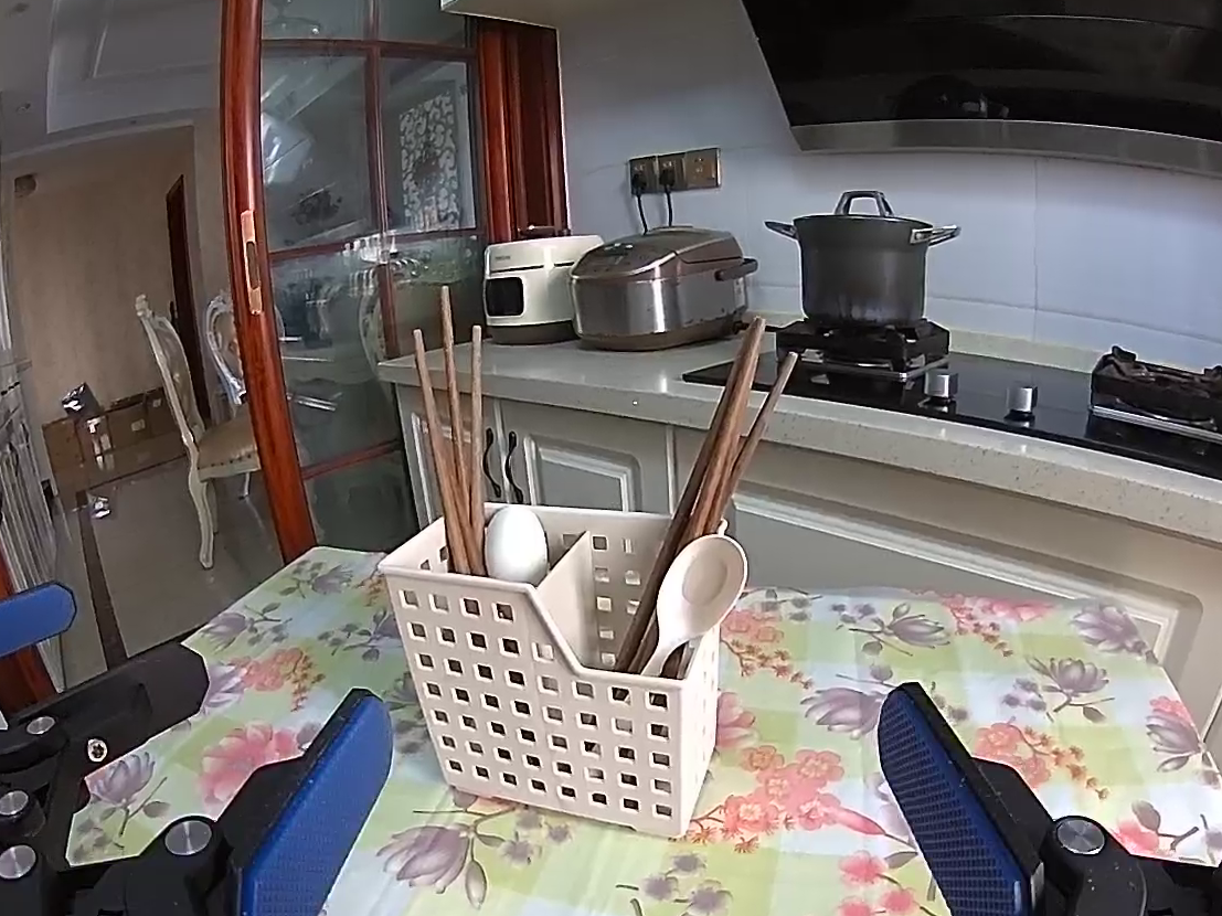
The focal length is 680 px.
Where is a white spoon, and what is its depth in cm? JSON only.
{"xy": [709, 573], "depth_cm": 29.4}
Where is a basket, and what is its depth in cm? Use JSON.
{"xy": [531, 717], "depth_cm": 31.5}
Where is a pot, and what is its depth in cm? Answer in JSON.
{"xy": [862, 265], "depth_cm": 86.1}
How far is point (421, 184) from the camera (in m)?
1.50
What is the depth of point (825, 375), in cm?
91.6
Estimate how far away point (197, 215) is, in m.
3.84
